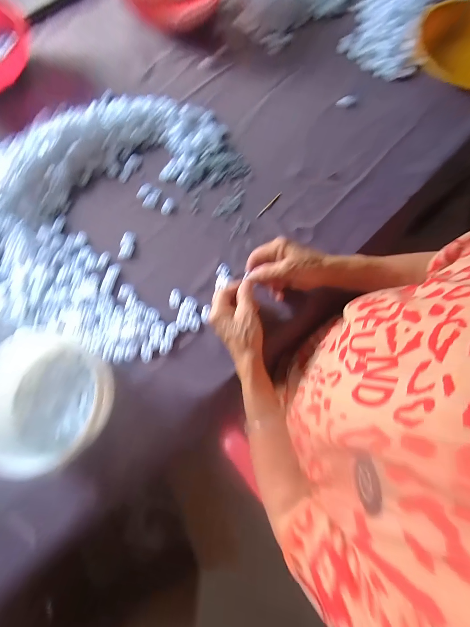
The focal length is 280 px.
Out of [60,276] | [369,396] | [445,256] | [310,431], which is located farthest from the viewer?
[60,276]

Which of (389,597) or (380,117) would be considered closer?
(389,597)

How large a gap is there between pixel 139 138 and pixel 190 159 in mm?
110

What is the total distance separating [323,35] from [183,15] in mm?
290

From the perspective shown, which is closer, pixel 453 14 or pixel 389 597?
pixel 389 597

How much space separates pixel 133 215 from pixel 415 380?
20.96 inches

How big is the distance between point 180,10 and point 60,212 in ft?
1.45

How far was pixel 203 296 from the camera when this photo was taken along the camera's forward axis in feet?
1.42

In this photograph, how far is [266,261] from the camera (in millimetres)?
395

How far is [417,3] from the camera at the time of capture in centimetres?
54.1

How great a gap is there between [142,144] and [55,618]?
1.04 meters

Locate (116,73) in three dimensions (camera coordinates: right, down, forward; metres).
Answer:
(-0.270, -0.546, 0.579)

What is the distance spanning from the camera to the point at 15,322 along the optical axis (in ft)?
1.34

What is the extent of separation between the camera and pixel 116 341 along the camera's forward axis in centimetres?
41.7

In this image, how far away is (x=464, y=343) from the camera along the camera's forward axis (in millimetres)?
196

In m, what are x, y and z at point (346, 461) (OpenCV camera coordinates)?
(0.093, 0.124, 0.246)

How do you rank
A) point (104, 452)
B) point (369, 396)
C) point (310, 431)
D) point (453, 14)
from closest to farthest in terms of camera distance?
point (369, 396) → point (310, 431) → point (104, 452) → point (453, 14)

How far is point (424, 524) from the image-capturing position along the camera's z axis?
18.2cm

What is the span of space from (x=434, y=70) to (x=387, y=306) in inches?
22.50

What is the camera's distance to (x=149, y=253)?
1.522 ft

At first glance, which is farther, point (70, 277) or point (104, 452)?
point (70, 277)

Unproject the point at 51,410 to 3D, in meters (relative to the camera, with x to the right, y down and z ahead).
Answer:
(-0.250, 0.131, 0.372)

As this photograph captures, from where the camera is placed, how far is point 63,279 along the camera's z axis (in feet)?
1.43
